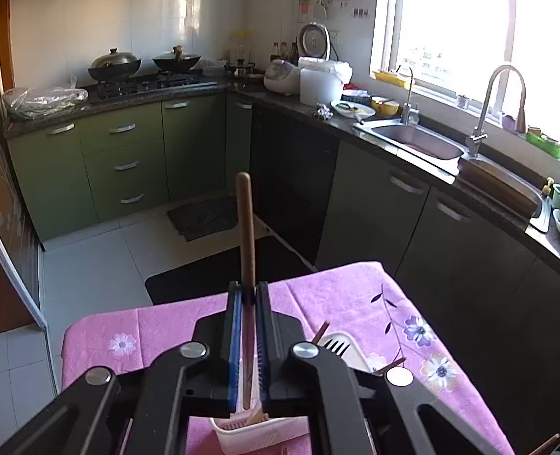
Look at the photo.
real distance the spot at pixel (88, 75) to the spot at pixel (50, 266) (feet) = 4.1
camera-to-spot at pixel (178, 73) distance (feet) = 5.5
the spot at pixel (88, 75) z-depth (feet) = 4.8
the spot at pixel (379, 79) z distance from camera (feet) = 4.7
